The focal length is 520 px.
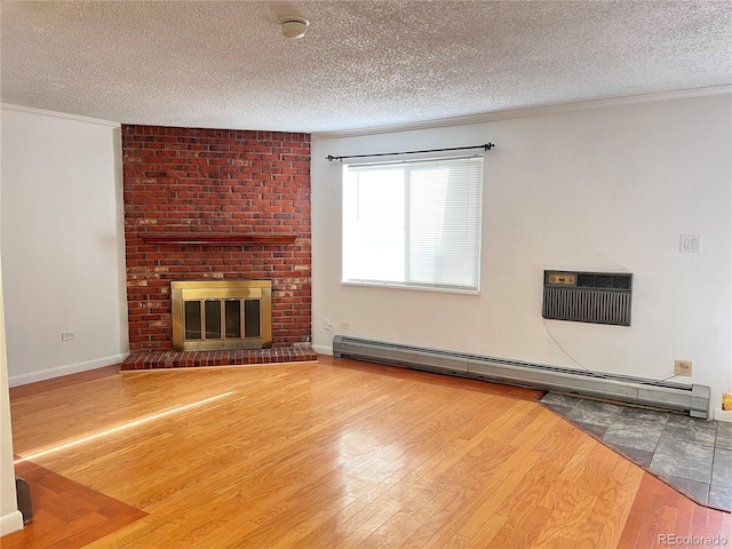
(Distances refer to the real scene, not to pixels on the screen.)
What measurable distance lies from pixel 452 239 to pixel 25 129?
3.75 m

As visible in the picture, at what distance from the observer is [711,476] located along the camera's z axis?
2.78m

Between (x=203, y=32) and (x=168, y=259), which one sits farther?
(x=168, y=259)

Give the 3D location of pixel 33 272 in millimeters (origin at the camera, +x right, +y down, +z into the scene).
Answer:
(-2839, -15, 4434)

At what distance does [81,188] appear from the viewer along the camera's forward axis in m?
4.73

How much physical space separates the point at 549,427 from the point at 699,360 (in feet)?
4.08

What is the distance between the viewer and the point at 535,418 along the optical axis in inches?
144

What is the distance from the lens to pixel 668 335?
3805 mm

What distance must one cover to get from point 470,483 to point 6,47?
3378 mm

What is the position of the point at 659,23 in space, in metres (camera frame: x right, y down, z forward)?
(1.37, -1.18, 2.43)

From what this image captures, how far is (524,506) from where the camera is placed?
8.11ft

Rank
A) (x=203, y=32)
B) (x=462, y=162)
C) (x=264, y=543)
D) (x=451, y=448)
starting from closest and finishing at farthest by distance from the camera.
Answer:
(x=264, y=543) → (x=203, y=32) → (x=451, y=448) → (x=462, y=162)

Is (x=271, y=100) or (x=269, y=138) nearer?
(x=271, y=100)

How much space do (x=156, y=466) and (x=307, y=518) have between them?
1043 mm

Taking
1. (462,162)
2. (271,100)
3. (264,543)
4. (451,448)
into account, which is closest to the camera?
(264,543)

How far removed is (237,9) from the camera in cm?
230

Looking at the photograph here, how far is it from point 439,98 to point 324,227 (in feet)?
6.61

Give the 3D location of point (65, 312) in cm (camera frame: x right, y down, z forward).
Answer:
(-270, 34, 467)

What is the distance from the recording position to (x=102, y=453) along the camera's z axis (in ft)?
10.00

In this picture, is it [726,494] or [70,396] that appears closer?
[726,494]

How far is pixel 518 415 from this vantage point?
3.69 meters

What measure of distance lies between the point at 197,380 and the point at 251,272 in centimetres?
129

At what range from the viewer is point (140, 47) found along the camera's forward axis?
2791mm
